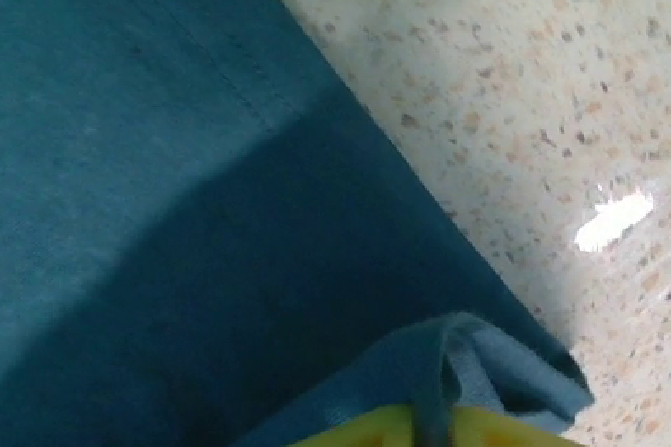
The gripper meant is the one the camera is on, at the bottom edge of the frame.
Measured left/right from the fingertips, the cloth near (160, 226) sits 59 millimetres to the left.
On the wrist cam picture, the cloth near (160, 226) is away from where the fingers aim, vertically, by 5 millimetres up.
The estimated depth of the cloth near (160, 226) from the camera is 140 millimetres.
